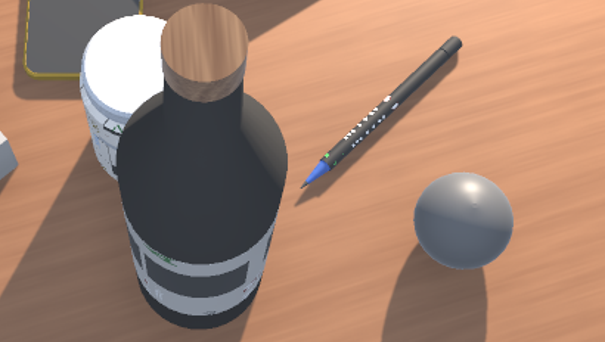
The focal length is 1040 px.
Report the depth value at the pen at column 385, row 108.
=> around 67.0 cm
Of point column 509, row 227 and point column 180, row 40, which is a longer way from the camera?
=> point column 509, row 227
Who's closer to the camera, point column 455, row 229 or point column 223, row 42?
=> point column 223, row 42
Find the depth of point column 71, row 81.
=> around 66.6 cm
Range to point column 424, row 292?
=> around 64.2 cm
